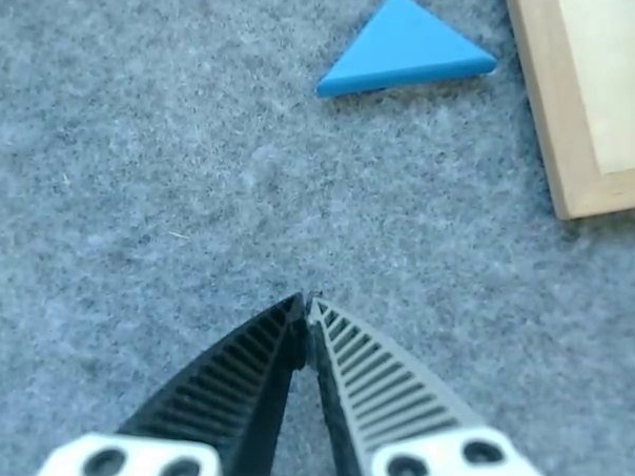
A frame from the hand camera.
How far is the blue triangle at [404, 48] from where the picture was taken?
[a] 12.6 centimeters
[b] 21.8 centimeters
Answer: [a]
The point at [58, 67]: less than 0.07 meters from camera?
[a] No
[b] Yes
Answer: [a]
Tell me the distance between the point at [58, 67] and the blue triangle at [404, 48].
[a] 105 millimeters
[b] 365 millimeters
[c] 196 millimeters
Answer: [a]
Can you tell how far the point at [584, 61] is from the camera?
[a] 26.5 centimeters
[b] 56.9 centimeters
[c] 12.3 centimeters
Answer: [c]
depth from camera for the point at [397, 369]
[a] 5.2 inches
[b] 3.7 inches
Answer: [b]
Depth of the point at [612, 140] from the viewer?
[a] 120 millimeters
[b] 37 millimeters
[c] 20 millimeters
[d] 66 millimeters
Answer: [a]
